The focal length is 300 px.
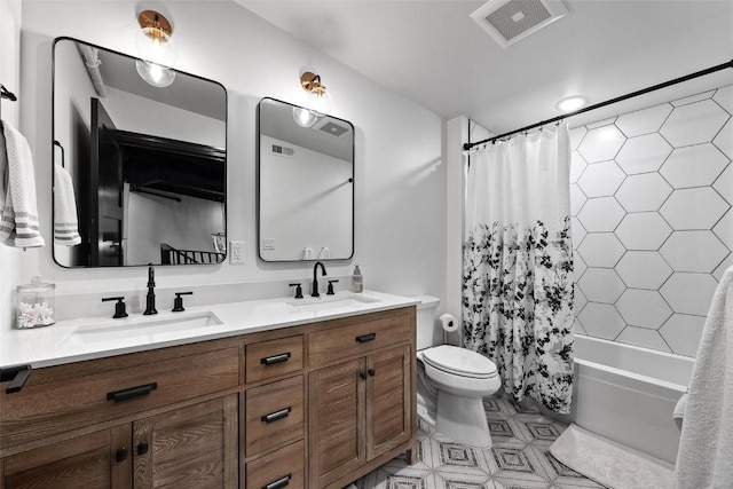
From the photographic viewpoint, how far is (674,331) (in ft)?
7.31

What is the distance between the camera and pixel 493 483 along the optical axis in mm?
1542

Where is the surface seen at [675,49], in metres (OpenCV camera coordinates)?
(1.77, -1.11, 1.74)

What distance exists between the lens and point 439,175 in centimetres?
264

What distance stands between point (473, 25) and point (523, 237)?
1400mm

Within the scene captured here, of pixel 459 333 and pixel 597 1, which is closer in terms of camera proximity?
pixel 597 1

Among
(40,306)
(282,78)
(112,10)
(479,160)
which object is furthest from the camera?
(479,160)

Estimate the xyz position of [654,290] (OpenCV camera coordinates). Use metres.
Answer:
(2.20, 0.35, 2.32)

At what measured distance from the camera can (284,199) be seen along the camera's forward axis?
1721 millimetres

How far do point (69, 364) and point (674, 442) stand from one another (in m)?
2.69

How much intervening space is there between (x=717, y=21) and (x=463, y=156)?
1473 mm

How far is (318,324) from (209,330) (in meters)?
0.42

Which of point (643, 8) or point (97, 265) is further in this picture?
point (643, 8)

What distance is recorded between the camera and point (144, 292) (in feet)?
4.28

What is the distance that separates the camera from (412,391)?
5.44 feet

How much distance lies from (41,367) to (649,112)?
3.65 metres

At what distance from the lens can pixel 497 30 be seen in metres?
1.62

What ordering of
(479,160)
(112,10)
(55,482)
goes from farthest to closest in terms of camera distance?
(479,160)
(112,10)
(55,482)

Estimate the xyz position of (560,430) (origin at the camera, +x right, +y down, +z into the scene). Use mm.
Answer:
(1284, 1227, 2012)

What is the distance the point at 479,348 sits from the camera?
2453mm

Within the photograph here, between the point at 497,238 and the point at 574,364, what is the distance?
3.26ft

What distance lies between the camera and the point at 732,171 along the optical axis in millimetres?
2023

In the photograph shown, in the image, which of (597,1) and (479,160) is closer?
(597,1)
